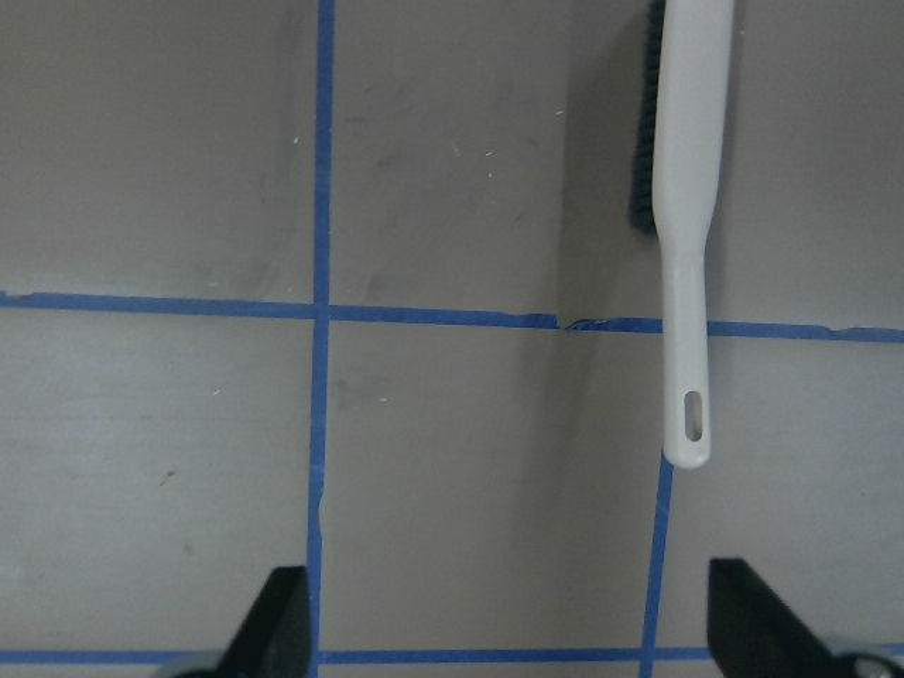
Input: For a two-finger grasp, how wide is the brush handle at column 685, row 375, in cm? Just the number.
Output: 2.3
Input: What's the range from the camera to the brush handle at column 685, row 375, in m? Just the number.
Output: 0.360
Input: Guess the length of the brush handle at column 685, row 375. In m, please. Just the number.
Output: 0.120
